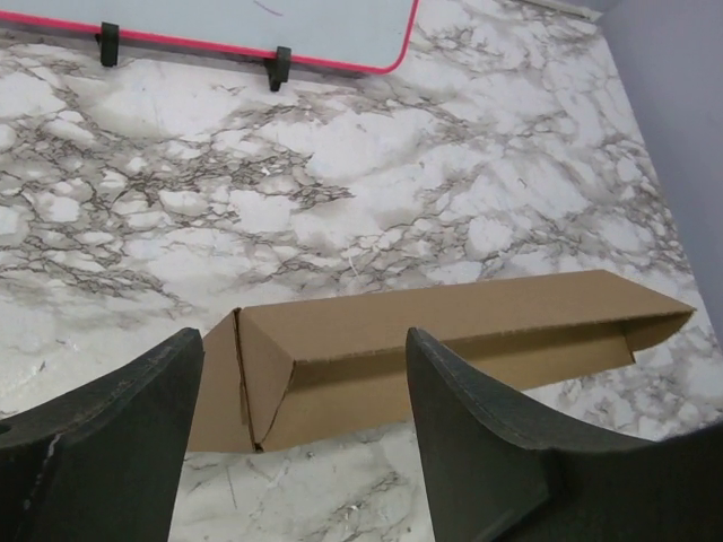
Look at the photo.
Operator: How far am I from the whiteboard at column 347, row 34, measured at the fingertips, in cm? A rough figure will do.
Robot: 42 cm.
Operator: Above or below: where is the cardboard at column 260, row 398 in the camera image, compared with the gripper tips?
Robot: Below.
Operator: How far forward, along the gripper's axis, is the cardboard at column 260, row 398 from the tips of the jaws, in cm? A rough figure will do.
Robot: 1 cm.
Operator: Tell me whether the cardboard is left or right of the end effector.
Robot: Left.
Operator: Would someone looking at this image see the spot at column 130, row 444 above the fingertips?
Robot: No.
